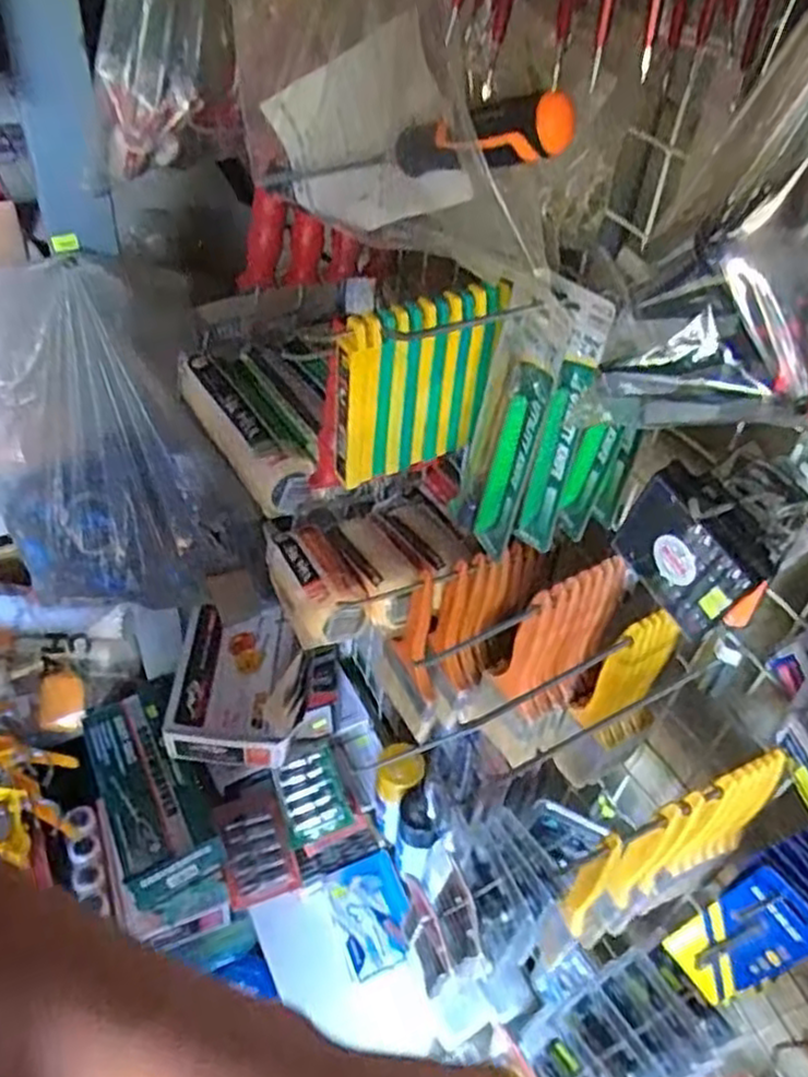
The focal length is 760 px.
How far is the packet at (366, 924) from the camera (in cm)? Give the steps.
Edge pixels: (354, 862), (390, 969)
True size parallel to the image plane ≈ 15.4 cm
Size in the image = √((390 - 354)² + (969 - 862)²) = 113 px
Depth = focal length × true size / size in the image = 760 × 15.4 / 113 = 103.6 cm
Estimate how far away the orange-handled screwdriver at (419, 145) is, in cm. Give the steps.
Edge pixels: (267, 184), (575, 119)
True size parallel to the image plane ≈ 18.6 cm
Size in the image = √((575 - 267)² + (184 - 119)²) = 315 px
Depth = focal length × true size / size in the image = 760 × 18.6 / 315 = 44.9 cm
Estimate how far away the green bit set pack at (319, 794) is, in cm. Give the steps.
Edge pixels: (297, 756), (328, 836)
True size parallel to the image plane ≈ 12.4 cm
Size in the image = √((328 - 297)² + (836 - 756)²) = 86 px
Depth = focal length × true size / size in the image = 760 × 12.4 / 86 = 109.6 cm
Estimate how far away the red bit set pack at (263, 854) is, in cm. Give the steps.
Edge pixels: (240, 794), (270, 899)
True size parallel to the image plane ≈ 15.2 cm
Size in the image = √((270 - 240)² + (899 - 794)²) = 109 px
Depth = focal length × true size / size in the image = 760 × 15.2 / 109 = 106.0 cm
